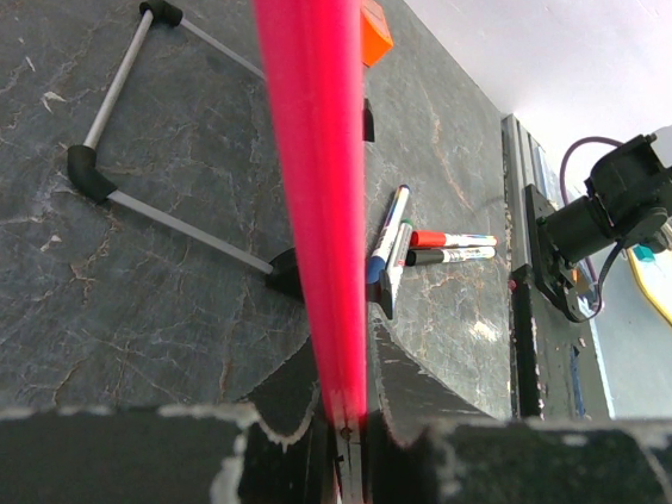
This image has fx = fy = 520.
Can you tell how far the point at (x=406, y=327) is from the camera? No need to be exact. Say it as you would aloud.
Thirteen inches
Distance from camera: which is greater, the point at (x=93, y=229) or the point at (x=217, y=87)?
The point at (x=217, y=87)
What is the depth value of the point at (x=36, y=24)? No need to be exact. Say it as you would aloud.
Ten inches
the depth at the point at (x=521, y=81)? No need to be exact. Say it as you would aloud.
Thirty-one inches
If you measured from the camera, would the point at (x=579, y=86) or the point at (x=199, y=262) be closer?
The point at (x=199, y=262)
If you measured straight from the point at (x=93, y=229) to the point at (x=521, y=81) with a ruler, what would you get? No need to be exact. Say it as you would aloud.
Twenty-nine inches
